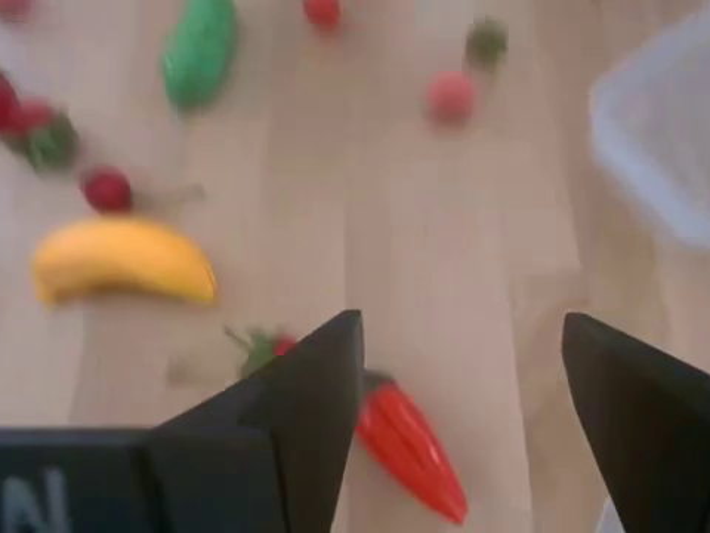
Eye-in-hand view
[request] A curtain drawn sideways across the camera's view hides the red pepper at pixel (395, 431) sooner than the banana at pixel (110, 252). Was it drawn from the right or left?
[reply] right
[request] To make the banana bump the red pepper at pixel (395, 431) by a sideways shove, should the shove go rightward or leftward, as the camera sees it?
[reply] rightward
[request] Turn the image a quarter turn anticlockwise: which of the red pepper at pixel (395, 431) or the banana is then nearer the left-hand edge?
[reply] the banana
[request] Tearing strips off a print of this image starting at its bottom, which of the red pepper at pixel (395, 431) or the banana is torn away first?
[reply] the red pepper
